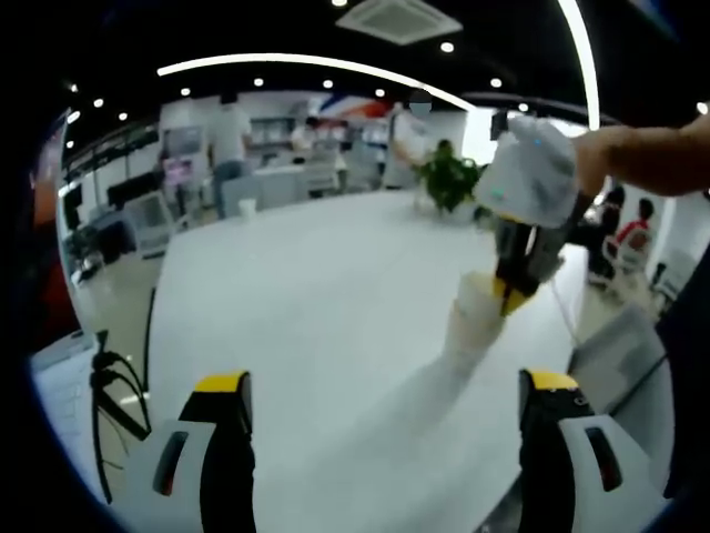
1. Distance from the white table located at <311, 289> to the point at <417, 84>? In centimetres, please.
496.0
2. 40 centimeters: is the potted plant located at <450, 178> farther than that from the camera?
yes
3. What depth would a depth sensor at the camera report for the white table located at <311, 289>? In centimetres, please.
47.5
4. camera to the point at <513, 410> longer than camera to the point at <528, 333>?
no
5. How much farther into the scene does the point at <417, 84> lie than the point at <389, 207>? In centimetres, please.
246.2
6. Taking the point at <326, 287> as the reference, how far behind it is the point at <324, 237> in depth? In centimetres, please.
23.9
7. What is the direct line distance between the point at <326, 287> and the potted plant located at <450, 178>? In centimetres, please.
62.5
